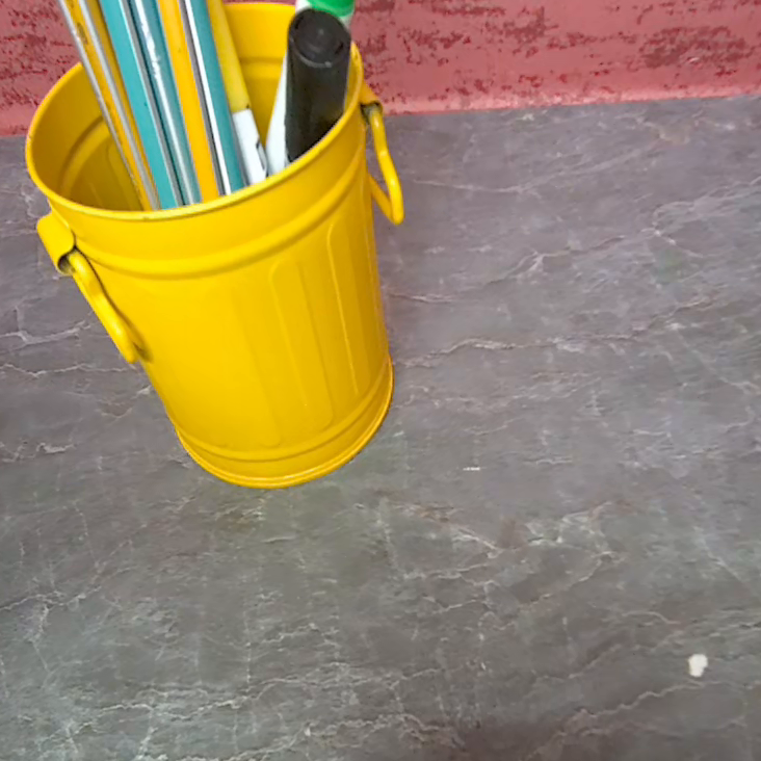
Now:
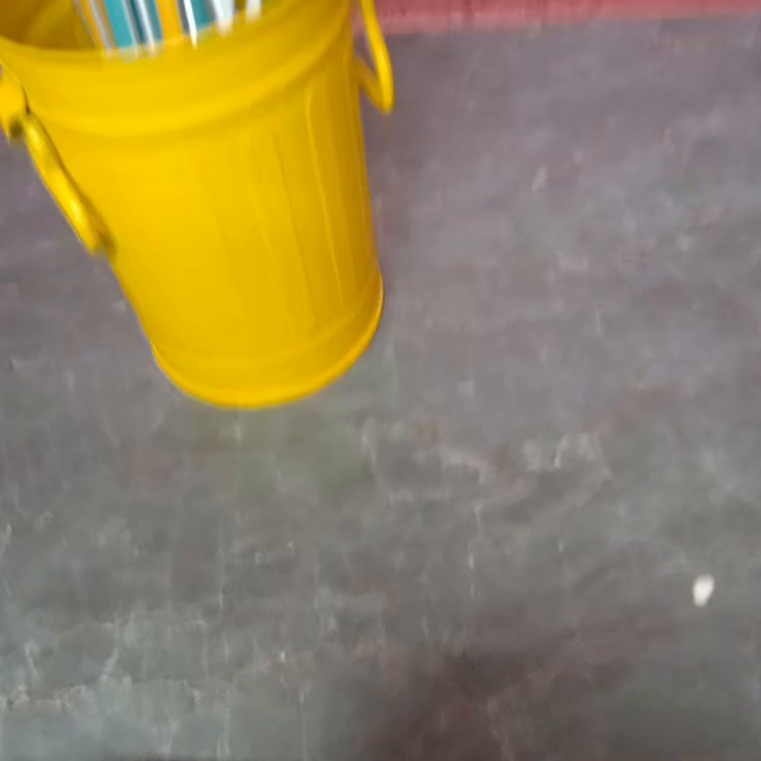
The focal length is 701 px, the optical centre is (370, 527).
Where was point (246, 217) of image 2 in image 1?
[271, 333]
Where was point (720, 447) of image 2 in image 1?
[711, 525]
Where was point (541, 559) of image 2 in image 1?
[546, 635]
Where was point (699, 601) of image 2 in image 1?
[694, 674]
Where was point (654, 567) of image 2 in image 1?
[652, 641]
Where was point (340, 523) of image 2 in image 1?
[358, 601]
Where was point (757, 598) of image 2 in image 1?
[748, 670]
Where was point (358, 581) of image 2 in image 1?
[376, 658]
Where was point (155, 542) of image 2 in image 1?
[184, 621]
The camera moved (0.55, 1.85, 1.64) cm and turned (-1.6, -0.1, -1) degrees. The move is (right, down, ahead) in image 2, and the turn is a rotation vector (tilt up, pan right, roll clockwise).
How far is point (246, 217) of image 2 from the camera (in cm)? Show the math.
In image 1: (271, 333)
Lens distortion: small, but non-square pixels can throw off triangulation
Depth by eye ≈ 19.1 cm
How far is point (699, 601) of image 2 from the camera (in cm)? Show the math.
In image 1: (694, 674)
Lens distortion: small, but non-square pixels can throw off triangulation
Depth by eye ≈ 20.2 cm
